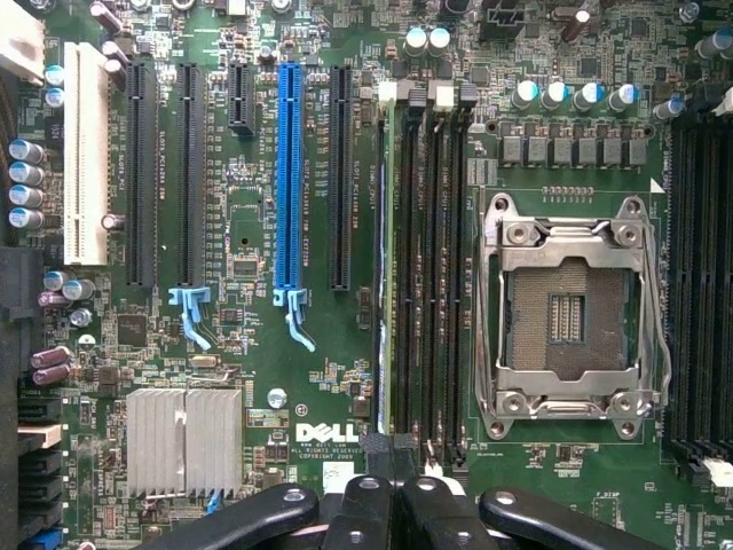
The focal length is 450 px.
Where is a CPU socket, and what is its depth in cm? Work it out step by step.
Position in the image: (568, 346)
Edge pixels: (572, 218), (572, 418)
Span in pixels = 418 - 218 = 200 px
True span ≈ 8.4 cm
Depth = focal length * true span / span in pixels = 450 * 8.4 / 200 = 18.9 cm
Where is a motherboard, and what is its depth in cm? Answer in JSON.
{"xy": [314, 234], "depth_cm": 19.0}
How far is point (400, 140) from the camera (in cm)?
18.7
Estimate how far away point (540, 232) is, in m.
0.188
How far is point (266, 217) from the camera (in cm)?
19.0
